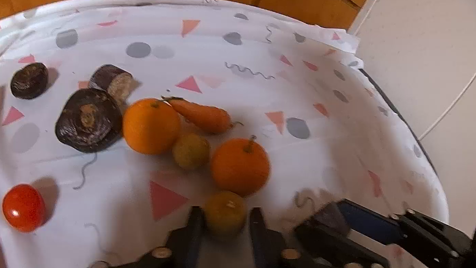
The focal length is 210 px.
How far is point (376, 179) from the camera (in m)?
0.206
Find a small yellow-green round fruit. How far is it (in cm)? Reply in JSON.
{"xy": [225, 214], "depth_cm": 11.2}
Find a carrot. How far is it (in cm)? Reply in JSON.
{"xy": [202, 114], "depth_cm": 15.3}
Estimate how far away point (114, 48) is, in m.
0.203
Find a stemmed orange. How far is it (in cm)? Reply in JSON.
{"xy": [239, 165], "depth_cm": 12.5}
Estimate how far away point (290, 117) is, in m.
0.219
